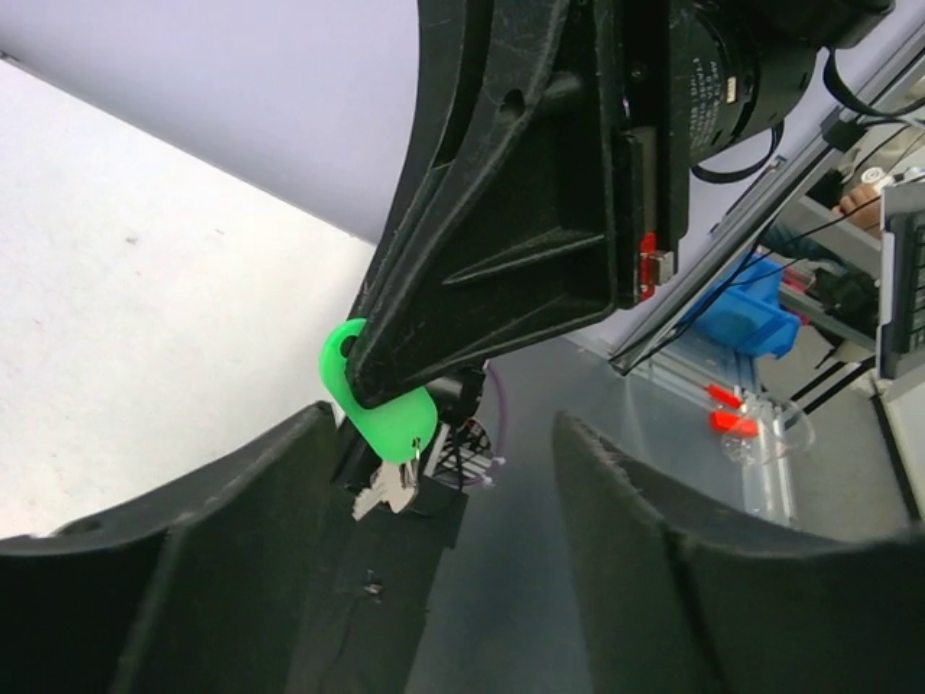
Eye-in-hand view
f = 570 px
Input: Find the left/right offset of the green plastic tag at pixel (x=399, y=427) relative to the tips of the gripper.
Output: Just about 12 millimetres to the left.
